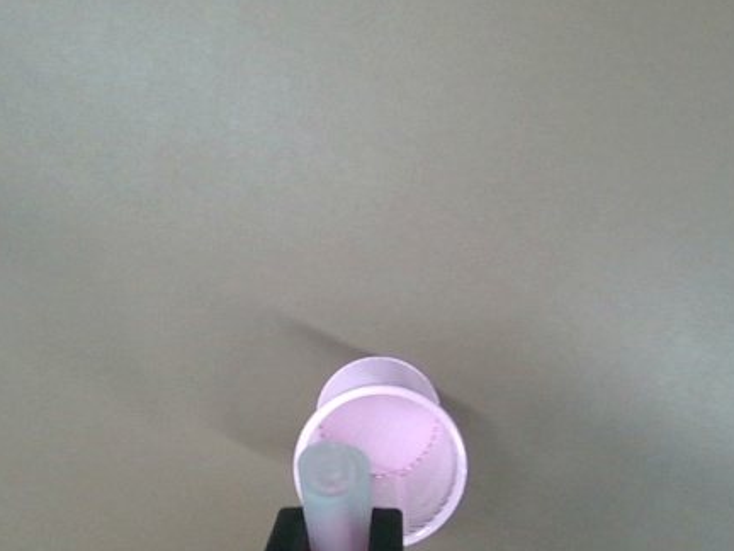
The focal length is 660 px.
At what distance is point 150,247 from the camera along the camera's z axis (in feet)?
1.381

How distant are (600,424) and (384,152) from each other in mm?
227

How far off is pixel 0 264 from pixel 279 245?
0.178 metres

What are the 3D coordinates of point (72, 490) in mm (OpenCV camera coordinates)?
(-197, 144, 433)

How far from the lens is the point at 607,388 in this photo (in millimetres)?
426

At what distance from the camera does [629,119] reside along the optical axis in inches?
16.32

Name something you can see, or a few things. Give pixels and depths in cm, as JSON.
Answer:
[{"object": "pink cup", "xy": [396, 444], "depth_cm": 42.3}, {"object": "pink marker", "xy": [340, 545], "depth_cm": 13.7}]

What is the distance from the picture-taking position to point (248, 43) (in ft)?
1.352

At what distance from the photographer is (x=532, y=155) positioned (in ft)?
1.366

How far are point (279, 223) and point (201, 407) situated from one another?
13.0 centimetres

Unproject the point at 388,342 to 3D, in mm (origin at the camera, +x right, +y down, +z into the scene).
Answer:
(14, 44, 425)

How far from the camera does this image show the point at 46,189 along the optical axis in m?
0.419

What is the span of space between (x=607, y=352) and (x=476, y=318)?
9.0 centimetres

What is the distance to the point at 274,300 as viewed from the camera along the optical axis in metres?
0.423

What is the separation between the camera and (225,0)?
41.0 centimetres
